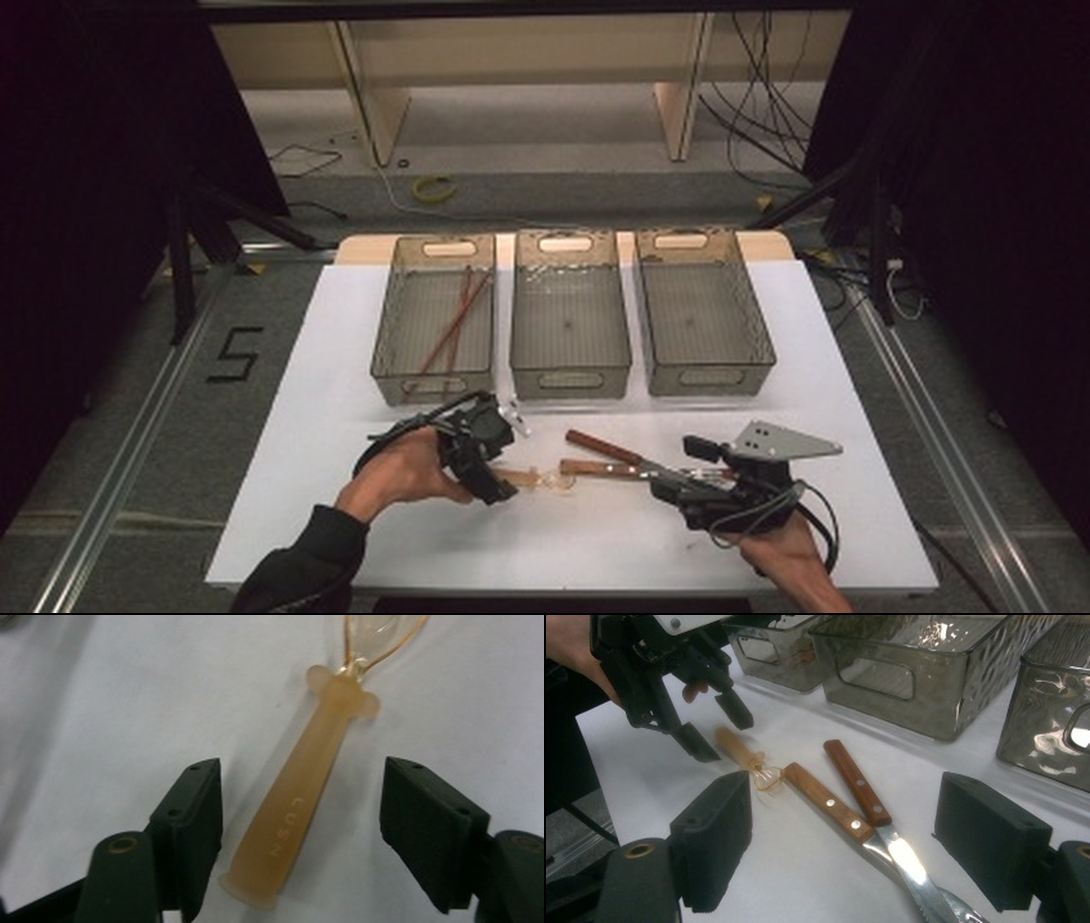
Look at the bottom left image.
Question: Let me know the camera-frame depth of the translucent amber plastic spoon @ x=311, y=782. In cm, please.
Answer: Looks like 11.0cm.

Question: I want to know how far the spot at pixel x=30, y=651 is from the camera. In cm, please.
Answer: 11.7cm or so.

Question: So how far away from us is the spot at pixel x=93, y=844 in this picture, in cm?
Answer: Roughly 11.8cm from the viewpoint.

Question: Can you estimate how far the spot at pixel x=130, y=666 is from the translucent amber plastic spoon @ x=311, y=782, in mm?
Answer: They're about 77mm apart.

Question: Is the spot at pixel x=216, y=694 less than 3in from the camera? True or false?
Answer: false

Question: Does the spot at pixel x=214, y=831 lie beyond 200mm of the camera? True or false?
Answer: false

